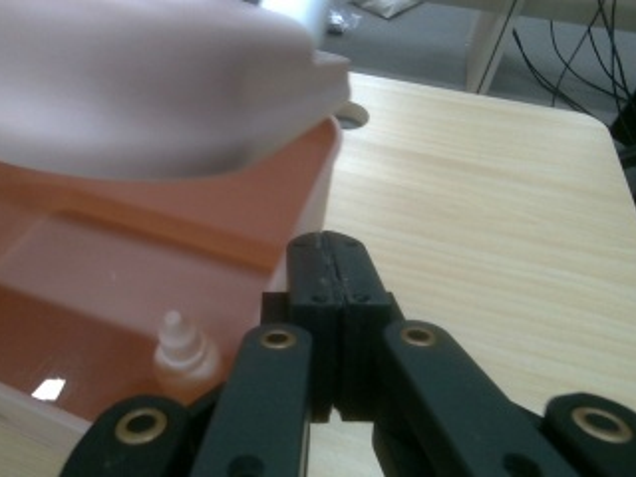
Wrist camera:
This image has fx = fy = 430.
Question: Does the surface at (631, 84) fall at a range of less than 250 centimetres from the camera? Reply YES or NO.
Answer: YES

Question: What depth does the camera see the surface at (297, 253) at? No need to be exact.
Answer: ~10 centimetres

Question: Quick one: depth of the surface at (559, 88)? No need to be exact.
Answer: ~171 centimetres

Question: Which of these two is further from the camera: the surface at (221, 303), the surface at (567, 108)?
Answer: The surface at (567, 108)

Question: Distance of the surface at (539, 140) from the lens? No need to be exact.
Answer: ~41 centimetres

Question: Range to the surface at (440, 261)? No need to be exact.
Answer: ~31 centimetres

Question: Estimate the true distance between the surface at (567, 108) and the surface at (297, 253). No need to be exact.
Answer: ~184 centimetres

